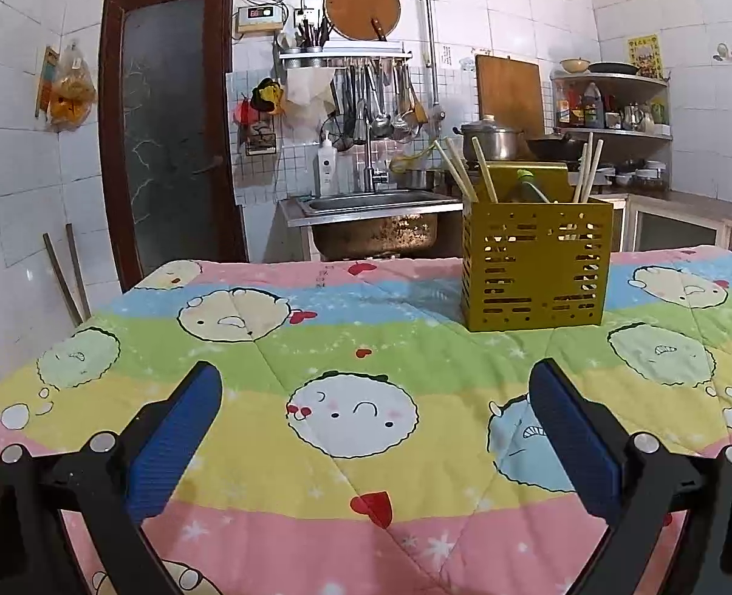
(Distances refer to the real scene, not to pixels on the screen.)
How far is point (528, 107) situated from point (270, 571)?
2161 mm

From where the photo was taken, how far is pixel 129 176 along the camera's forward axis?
1.38 meters

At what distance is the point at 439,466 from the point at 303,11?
1.75 meters

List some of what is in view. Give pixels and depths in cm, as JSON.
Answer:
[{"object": "sink", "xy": [380, 217], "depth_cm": 112.5}, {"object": "striped cartoon quilt", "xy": [350, 359], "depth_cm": 33.0}, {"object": "yellow perforated utensil holder", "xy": [537, 267], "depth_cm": 33.7}]

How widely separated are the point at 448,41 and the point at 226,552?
6.596 feet

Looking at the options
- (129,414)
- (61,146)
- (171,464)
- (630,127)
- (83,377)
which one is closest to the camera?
(171,464)

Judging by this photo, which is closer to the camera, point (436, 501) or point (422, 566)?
point (422, 566)

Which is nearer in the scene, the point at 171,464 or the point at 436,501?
the point at 171,464

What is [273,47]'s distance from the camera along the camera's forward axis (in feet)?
4.38

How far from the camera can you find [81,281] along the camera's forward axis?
1408mm

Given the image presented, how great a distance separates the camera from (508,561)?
0.14 metres

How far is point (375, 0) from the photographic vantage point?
4.421 ft

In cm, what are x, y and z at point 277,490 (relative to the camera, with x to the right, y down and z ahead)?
(-5.1, 11.4, 19.5)

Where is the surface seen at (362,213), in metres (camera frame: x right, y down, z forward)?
(-0.011, -0.253, 1.109)

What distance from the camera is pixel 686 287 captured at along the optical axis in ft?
1.22

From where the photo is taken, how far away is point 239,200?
154.6 cm

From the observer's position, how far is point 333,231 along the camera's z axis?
1218mm

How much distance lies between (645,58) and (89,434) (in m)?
2.70
